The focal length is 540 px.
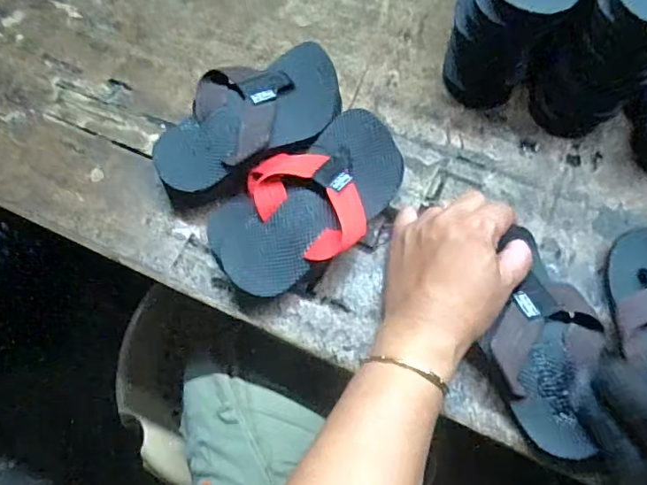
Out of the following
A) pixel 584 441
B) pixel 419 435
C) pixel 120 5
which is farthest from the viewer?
pixel 120 5

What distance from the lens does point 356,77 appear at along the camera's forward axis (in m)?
0.521

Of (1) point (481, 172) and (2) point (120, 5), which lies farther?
(2) point (120, 5)

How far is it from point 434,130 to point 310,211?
0.161 m

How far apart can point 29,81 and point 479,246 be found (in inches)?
17.60

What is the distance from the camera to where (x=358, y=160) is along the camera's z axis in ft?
1.444

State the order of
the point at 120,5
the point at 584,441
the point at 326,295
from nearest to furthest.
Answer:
1. the point at 584,441
2. the point at 326,295
3. the point at 120,5

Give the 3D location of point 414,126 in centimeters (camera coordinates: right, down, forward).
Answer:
(8.5, -10.8, 50.1)

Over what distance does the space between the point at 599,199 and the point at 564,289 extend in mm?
112

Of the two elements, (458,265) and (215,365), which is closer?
(458,265)

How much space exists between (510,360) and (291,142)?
0.234 meters

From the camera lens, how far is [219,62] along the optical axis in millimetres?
523

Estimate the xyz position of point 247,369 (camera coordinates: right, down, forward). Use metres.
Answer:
(-0.071, 0.118, 0.496)

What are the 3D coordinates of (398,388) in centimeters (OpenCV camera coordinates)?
(4.6, 8.9, 32.9)

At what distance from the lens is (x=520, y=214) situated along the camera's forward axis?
1.533ft

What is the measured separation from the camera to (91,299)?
45.80 inches

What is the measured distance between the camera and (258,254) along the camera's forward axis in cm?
41.3

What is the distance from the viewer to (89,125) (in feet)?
1.622

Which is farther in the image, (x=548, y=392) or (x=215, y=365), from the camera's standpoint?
(x=215, y=365)

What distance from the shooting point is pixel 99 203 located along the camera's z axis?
461 mm

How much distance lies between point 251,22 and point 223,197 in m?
0.204

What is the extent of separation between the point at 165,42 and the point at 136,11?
0.053 metres

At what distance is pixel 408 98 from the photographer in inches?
20.19
